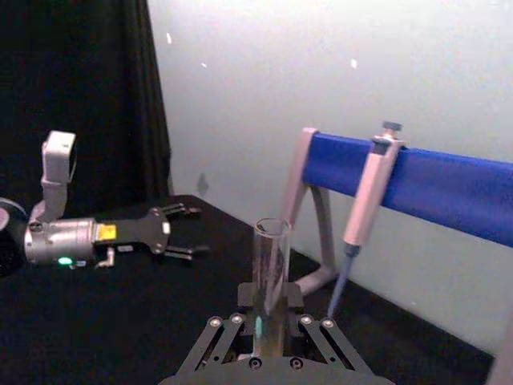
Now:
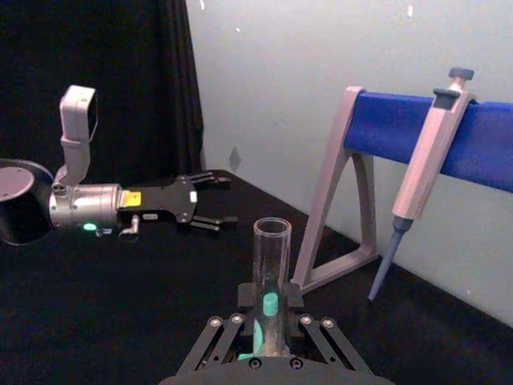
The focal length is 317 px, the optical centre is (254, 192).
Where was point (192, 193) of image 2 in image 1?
[165, 225]
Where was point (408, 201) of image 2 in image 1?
[357, 229]
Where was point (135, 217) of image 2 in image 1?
[111, 250]
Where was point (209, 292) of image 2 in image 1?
[182, 318]
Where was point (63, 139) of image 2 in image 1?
[44, 180]
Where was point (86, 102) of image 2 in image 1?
[67, 147]
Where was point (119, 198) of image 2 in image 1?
[94, 232]
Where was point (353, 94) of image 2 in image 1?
[309, 134]
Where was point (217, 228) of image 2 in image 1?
[190, 257]
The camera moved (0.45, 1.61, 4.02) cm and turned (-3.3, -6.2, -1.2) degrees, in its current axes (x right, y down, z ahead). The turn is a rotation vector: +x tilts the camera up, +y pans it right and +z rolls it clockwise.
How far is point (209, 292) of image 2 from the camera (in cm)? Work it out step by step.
Same point in image 1: (182, 318)
Lens distortion: small
Without the rotation = (182, 318) rotated by (3.3, 6.2, 1.2) degrees = (216, 294)
Shift in x = 216 - 209 = 7 px, too small to triangulate
Depth ≈ 43.6 cm
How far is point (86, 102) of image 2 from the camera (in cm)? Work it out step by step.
Same point in image 1: (67, 147)
Lens distortion: small
Without the rotation = (67, 147) rotated by (3.3, 6.2, 1.2) degrees = (110, 128)
Shift in y = 128 - 102 = 26 px
Pixels from centre = 128 - 192 = -64 px
Depth = (focal length * move down - pixels from centre * move ahead) / shift = (317 * 1.61 - (-64) * 4.02) / 26 = (510.37 - (-257.28)) / 26 = 767.65 / 26 = 29.5 cm
